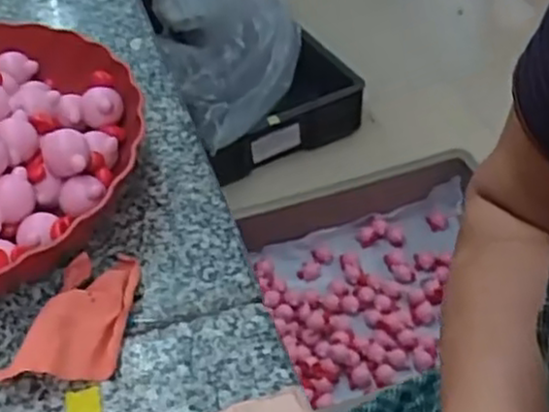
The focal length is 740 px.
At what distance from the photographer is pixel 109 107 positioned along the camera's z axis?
1.574 feet

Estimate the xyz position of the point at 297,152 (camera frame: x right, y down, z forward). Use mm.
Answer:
(47, -116, 1604)

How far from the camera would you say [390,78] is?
1704mm

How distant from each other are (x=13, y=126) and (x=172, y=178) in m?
0.109

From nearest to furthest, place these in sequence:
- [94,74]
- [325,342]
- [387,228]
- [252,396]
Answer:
[252,396] → [94,74] → [325,342] → [387,228]

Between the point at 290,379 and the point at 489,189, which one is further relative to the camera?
the point at 489,189

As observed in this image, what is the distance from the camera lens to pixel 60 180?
44.7 centimetres

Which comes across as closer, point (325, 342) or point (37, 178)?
point (37, 178)

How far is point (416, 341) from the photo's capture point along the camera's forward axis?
49.11 inches

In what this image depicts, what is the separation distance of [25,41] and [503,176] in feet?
1.144

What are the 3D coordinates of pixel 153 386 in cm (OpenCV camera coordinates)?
(-6.2, 9.2, 37.5)

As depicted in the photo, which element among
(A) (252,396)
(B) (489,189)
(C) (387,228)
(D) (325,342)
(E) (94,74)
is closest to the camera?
(A) (252,396)

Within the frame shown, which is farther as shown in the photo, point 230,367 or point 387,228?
point 387,228

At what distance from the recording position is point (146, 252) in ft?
1.456

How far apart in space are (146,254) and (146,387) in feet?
0.305

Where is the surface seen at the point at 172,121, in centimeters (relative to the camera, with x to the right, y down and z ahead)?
(-7.5, -6.1, 53.0)

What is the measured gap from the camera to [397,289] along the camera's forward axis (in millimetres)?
1342

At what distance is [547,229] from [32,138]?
30.6 centimetres

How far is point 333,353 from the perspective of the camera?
47.71 inches

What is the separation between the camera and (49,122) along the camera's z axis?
0.466 meters

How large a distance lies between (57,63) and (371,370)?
0.836 m

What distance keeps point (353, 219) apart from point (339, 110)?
28.5 centimetres

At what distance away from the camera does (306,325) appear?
49.12 inches
